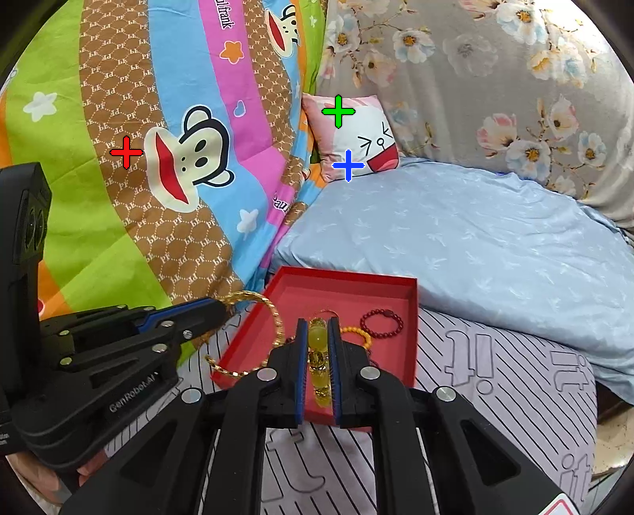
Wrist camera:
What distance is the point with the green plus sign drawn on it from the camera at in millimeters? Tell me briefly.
Somewhere near 750 millimeters.
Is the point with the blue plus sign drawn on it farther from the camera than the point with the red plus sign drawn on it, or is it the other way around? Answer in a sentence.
The point with the blue plus sign drawn on it sits farther back.
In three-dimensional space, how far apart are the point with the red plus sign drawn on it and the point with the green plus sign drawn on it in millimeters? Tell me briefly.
Around 718 millimeters.
